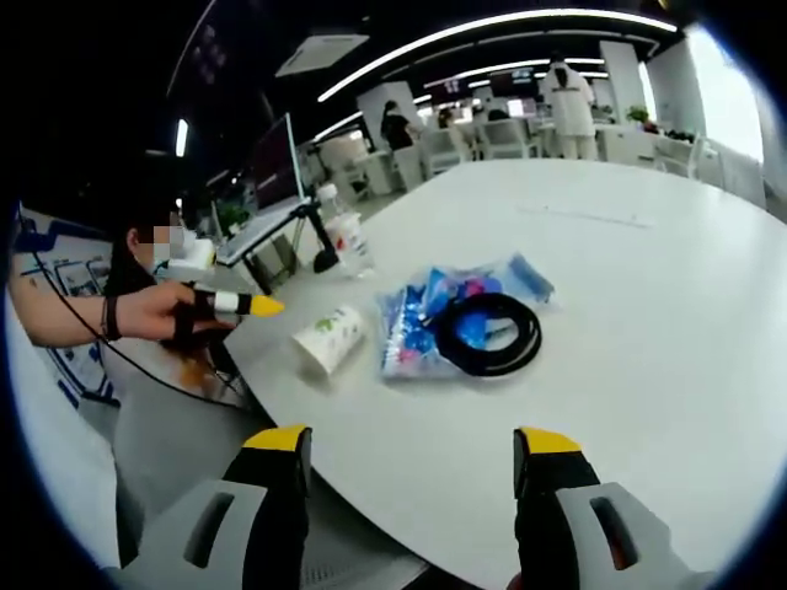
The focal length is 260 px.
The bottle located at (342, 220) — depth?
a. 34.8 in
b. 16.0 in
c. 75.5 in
b
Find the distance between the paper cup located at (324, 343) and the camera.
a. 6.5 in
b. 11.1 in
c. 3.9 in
b
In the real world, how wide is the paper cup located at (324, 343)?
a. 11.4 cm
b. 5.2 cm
b
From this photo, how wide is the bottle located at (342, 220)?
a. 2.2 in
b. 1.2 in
a
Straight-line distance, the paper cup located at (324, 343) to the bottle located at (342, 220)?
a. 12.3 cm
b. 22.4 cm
b
